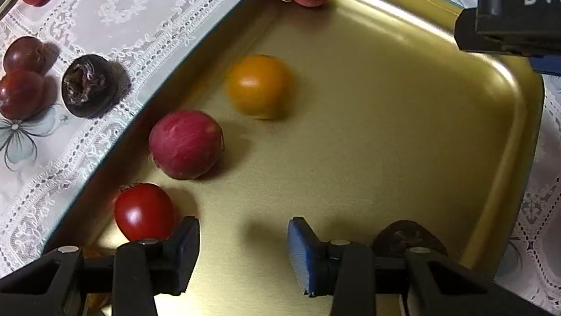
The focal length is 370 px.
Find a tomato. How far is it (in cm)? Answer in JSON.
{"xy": [144, 211], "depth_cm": 18.5}
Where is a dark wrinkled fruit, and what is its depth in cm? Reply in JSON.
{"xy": [93, 85], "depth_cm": 22.6}
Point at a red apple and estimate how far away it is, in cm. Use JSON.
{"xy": [186, 150], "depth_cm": 19.6}
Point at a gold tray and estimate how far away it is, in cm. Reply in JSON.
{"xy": [413, 115], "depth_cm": 22.8}
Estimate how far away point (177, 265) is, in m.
0.104
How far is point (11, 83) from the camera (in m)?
0.229
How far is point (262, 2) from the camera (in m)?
0.251
